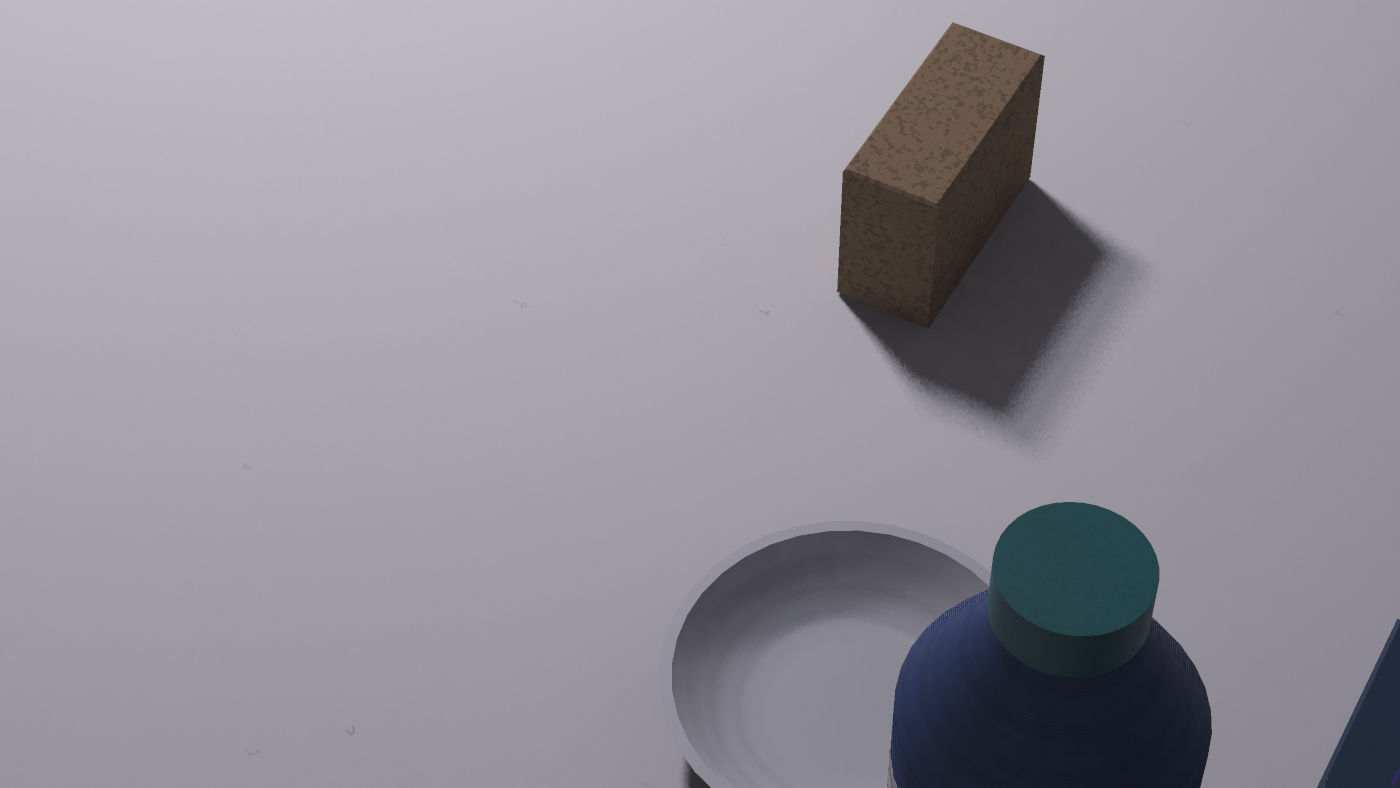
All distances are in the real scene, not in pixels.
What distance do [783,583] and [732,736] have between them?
0.141 ft

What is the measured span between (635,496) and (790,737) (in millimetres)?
84

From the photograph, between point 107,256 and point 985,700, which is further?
point 107,256

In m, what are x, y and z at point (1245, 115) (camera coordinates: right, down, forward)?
(0.155, -0.079, 0.797)

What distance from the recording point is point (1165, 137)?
2.597 feet

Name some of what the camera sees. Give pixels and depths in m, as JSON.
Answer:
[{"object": "box", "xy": [938, 174], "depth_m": 0.717}]

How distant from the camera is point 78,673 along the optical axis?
67.7 centimetres

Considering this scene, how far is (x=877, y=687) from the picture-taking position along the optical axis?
66.8 cm

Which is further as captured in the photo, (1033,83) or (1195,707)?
(1033,83)

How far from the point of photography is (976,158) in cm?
72.4

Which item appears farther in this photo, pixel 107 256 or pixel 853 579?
pixel 107 256

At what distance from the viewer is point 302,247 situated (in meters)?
0.766

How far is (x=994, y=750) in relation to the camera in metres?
0.519

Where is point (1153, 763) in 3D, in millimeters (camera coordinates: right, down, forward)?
(84, 69, 522)

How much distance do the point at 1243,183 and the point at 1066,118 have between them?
0.176 feet

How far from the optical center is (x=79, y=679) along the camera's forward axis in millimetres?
676

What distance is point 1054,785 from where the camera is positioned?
1.698ft

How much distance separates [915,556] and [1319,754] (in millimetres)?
106
